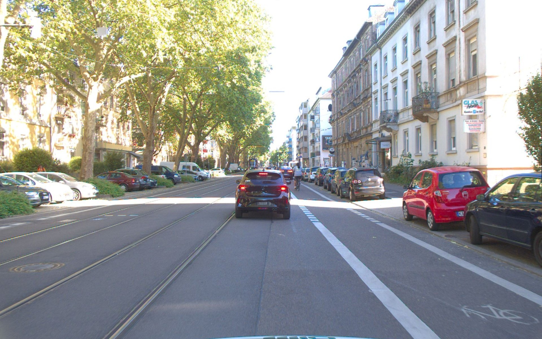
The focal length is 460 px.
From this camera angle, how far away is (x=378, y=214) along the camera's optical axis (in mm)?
16057

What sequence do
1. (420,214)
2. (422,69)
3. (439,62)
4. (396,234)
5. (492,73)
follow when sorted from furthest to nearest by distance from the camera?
(422,69) → (439,62) → (492,73) → (420,214) → (396,234)

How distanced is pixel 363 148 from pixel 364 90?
5.95m

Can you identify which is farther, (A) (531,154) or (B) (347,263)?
(A) (531,154)

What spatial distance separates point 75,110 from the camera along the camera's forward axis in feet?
169

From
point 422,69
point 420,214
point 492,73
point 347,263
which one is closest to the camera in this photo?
point 347,263

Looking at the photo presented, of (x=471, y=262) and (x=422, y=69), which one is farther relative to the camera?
(x=422, y=69)

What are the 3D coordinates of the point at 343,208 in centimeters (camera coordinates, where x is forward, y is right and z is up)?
(1793, 267, -158)

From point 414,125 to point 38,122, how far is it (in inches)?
1330

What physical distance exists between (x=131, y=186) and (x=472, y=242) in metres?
27.6

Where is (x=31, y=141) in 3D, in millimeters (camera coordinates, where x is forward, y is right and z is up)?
(41669, -22269, 2228)

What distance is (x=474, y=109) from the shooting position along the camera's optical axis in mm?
21750

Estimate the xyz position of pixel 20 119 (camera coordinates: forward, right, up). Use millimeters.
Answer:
(39578, -22125, 3879)

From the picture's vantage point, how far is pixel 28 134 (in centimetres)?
4091

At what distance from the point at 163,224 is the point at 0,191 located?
860cm

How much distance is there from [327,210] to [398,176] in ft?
60.9

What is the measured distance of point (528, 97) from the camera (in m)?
15.1

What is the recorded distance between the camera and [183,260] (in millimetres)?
7471

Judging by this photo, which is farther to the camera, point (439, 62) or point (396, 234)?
point (439, 62)

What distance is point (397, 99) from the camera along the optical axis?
122 ft

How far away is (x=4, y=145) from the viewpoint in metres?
37.8

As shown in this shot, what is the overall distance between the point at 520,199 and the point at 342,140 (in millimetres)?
56412

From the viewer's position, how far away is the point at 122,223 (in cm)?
1291
